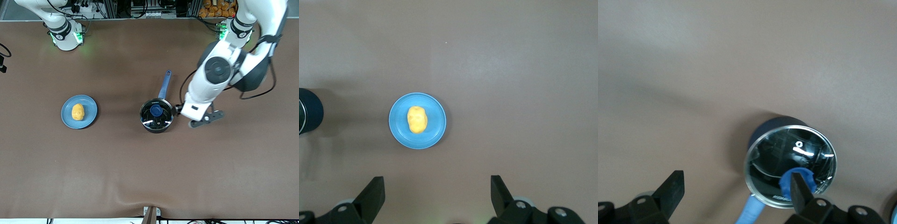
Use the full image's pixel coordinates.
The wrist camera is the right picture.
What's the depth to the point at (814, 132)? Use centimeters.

33.0 centimeters.

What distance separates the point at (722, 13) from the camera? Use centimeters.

34.9 centimeters.

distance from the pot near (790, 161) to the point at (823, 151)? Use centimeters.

7.3 centimeters.

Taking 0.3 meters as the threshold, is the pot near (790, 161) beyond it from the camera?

Yep.

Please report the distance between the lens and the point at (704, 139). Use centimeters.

40.5 centimeters.

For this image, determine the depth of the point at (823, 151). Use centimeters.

37.4 centimeters.

